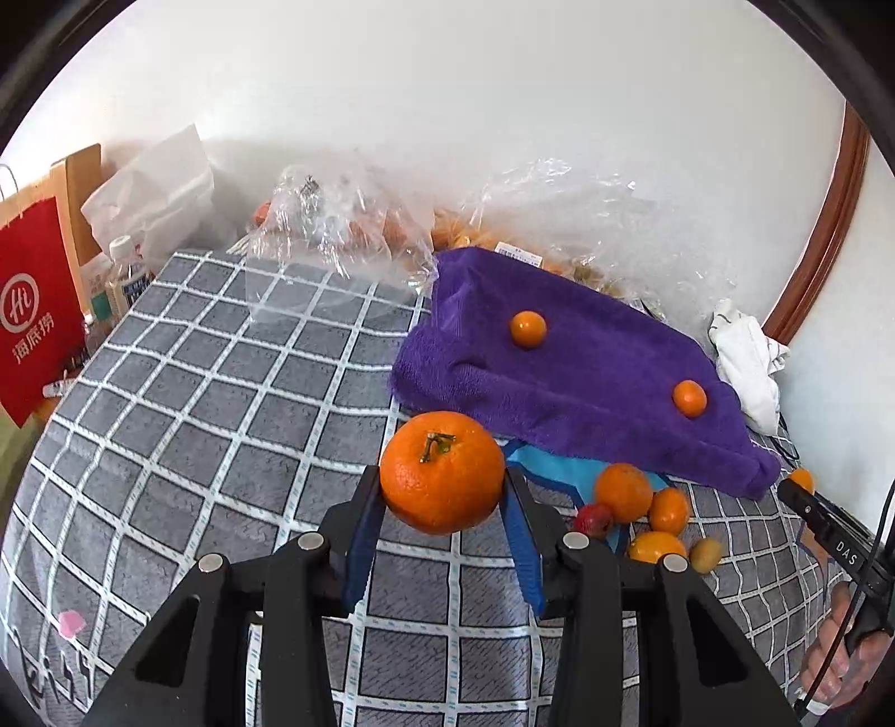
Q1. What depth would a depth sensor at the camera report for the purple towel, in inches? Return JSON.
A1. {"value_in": 10.8}

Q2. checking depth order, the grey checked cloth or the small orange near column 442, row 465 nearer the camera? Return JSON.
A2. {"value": "small orange"}

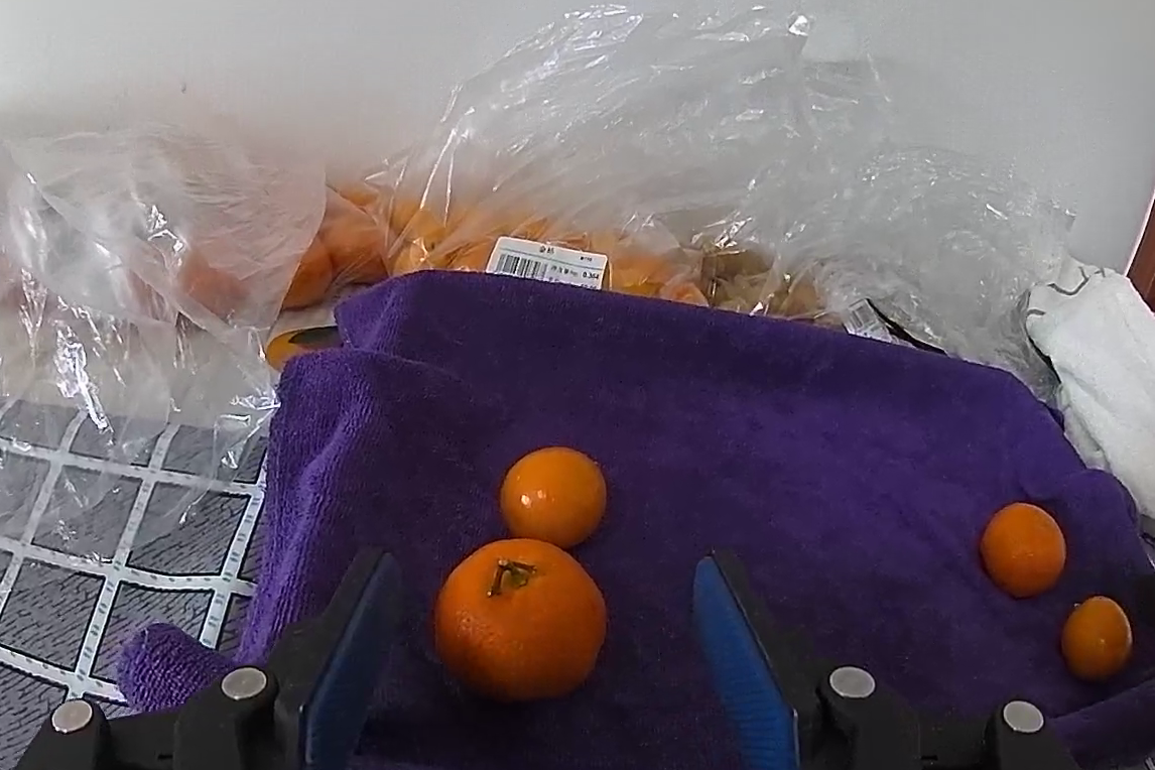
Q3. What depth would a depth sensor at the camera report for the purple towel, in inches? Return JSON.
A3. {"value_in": 9.7}

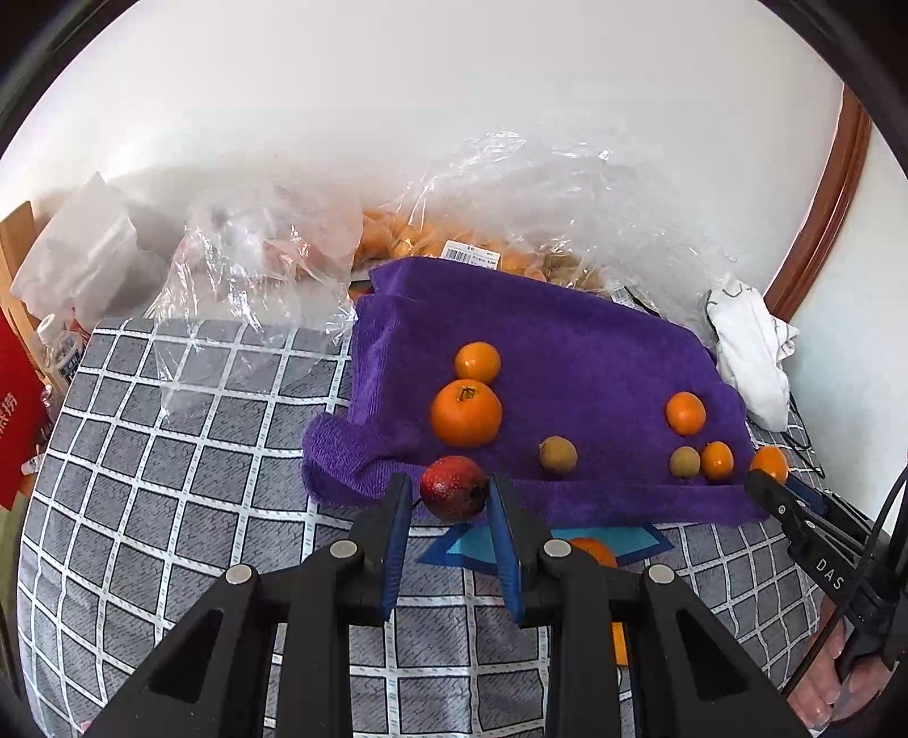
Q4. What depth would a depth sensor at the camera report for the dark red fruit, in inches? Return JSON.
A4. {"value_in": 4.8}

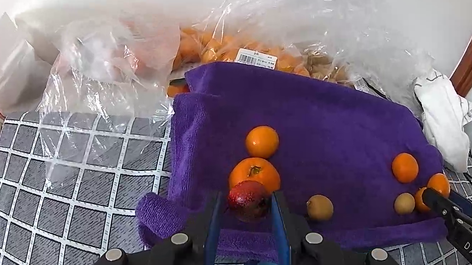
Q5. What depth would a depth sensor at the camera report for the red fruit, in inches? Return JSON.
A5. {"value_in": 4.8}

